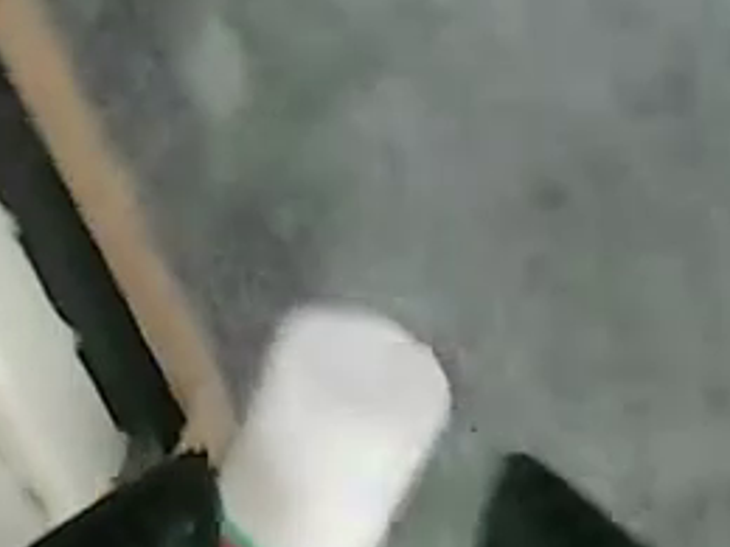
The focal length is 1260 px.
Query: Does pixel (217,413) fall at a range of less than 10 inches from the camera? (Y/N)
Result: Y
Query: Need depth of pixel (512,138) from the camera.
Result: 5.1 inches
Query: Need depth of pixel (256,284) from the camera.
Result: 5.7 inches
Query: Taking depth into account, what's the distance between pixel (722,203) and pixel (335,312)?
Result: 1.7 inches
